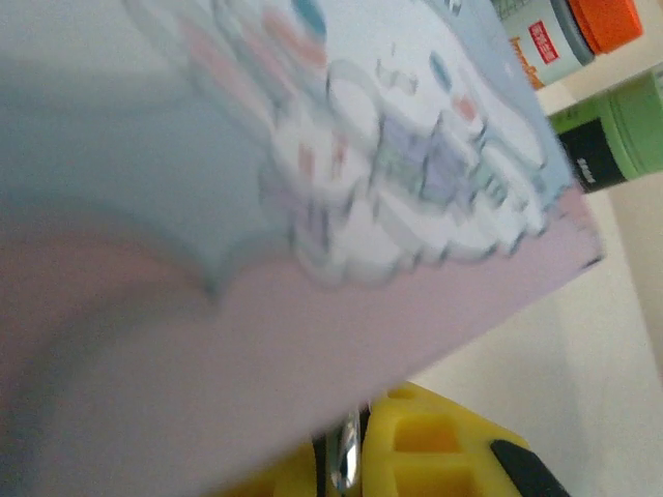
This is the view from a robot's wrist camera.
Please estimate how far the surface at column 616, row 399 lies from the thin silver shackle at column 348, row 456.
425 mm

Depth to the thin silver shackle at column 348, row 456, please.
53 mm

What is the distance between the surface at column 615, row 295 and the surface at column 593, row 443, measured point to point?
229 mm

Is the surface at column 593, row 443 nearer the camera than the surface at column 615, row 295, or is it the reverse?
the surface at column 593, row 443

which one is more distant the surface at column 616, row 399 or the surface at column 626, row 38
the surface at column 616, row 399

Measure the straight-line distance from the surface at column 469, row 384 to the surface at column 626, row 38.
182 mm

